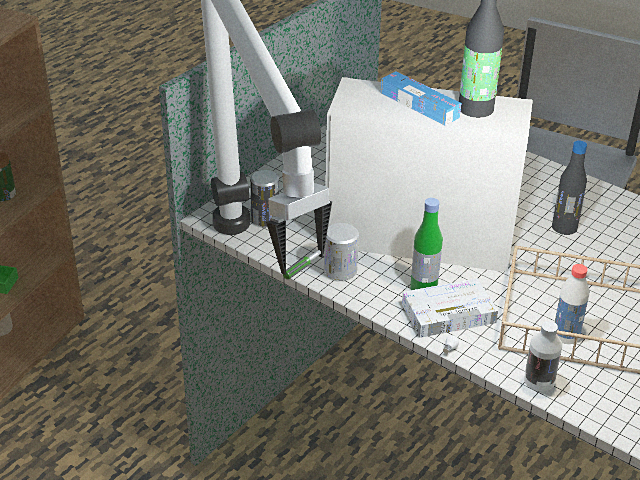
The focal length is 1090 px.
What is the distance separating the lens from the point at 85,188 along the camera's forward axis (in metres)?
4.16

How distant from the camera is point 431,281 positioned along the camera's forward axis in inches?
91.86

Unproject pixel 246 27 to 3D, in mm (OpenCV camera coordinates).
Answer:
(-141, -407, 2087)

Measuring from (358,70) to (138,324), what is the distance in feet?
3.86

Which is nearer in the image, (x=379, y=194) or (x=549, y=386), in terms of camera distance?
(x=549, y=386)

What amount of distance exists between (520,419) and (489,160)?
1227 mm

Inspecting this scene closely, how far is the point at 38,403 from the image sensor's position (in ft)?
10.71

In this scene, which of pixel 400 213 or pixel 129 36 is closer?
pixel 400 213

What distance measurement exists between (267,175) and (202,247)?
0.30 metres

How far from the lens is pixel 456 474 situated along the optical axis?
3.07 m

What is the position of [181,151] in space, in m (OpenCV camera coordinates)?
(-0.314, -0.201, 2.470)

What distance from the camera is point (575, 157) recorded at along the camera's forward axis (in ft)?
7.98

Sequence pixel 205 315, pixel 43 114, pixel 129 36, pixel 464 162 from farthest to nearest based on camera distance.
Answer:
1. pixel 129 36
2. pixel 43 114
3. pixel 205 315
4. pixel 464 162

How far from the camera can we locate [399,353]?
11.352 ft

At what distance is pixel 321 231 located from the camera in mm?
2035

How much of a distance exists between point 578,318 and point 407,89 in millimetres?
592

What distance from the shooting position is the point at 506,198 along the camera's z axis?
2311mm
